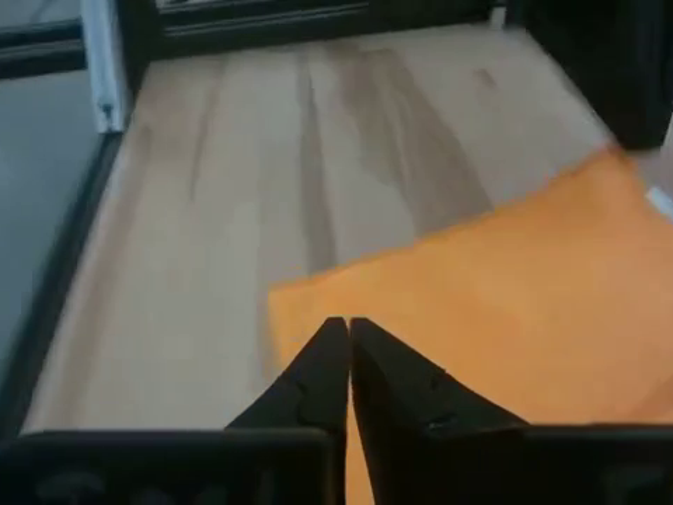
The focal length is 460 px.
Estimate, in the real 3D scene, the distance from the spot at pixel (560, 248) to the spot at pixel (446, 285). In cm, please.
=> Around 6.4 centimetres.
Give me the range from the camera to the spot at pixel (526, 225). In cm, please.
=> Around 25.1 centimetres.
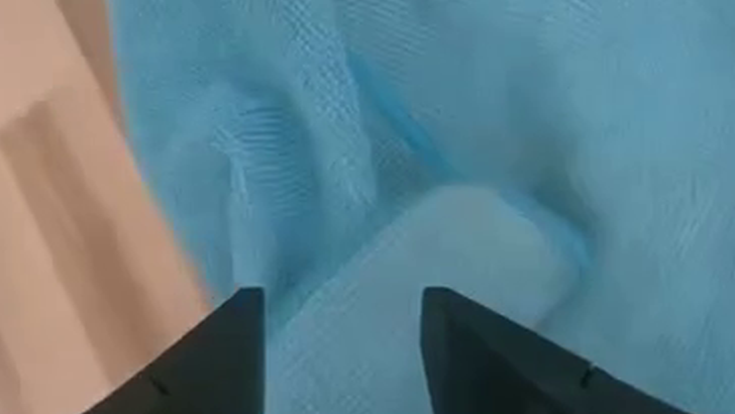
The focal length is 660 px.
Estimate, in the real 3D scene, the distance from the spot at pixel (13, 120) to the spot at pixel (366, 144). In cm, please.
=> Around 11.9 centimetres.
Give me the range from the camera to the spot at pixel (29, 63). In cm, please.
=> Around 19.5 centimetres.
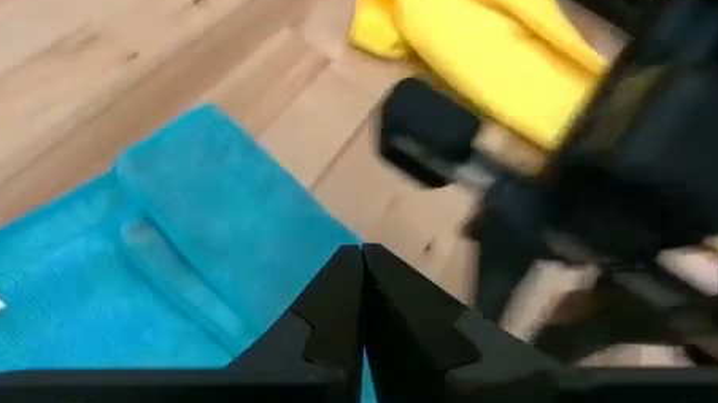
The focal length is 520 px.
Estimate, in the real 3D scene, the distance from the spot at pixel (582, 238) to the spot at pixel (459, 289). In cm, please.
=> Around 11.8 centimetres.
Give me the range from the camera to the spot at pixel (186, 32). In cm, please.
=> Around 33.0 centimetres.
